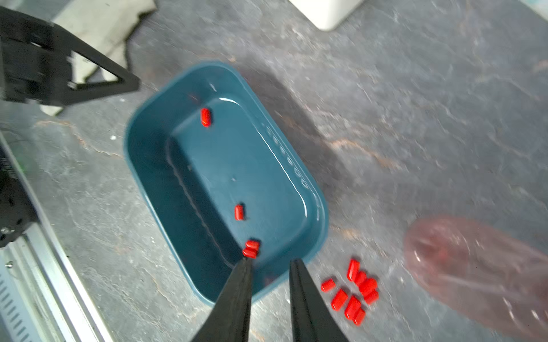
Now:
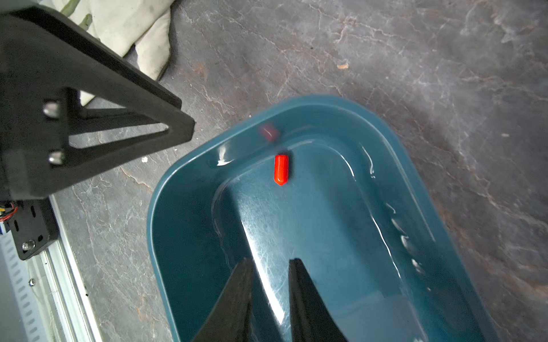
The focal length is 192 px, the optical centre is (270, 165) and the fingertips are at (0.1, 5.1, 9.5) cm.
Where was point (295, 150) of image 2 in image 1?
[211, 105]
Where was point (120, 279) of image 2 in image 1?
[99, 229]
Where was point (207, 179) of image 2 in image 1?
[159, 128]
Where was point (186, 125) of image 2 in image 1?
[135, 79]
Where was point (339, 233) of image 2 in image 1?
[245, 147]
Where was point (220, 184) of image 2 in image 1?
[169, 134]
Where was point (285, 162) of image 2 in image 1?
[207, 113]
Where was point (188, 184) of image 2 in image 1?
[147, 129]
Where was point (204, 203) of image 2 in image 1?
[159, 147]
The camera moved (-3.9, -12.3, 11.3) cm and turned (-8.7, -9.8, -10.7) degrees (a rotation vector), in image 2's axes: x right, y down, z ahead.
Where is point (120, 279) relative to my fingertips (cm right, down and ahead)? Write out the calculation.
Same point in image 1: (99, 229)
Lens distortion: small
With the camera's turn undone = (99, 229) rotated by (8.7, 9.8, 10.7) degrees = (149, 167)
Shift in y = 167 - 279 = -112 px
Pixels from centre = 167 - 165 = 2 px
Depth = (focal length * move down - pixels from centre * move ahead) / shift = (192 * (-12.3) - 2 * 11.3) / (-112) = (-2361.6 - 22.6) / (-112) = -2384.2 / (-112) = 21.3 cm
Right of the camera: about -16.6 cm
Down from the camera: about 11.9 cm
Offset = (right, down, depth) - fingertips = (-16.6, 11.9, 21.3) - (0.1, 5.1, 9.5) = (-16.7, 6.8, 11.8) cm
Would the fingertips close on that exact spot? no
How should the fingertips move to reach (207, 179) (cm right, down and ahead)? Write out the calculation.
Same point in image 1: (159, 128)
Lens distortion: small
With the camera's turn undone = (159, 128) rotated by (8.7, 9.8, 10.7) degrees = (206, 84)
Shift in y = 84 - 179 = -95 px
Pixels from centre = 84 - 165 = -81 px
Depth = (focal length * move down - pixels from centre * move ahead) / shift = (192 * (-12.3) - (-81) * 11.3) / (-95) = (-2361.6 - (-915.3)) / (-95) = -1446.3 / (-95) = 15.2 cm
Right of the camera = (x - centre x) * depth / focal length = (207 - 270) * 15.2 / 192 = -5.0 cm
Down from the camera = (y - centre y) * depth / focal length = (179 - 165) * 15.2 / 192 = 1.1 cm
Offset = (right, down, depth) - fingertips = (-5.0, 1.1, 15.2) - (0.1, 5.1, 9.5) = (-5.1, -4.0, 5.7) cm
Would the fingertips close on that exact spot? no
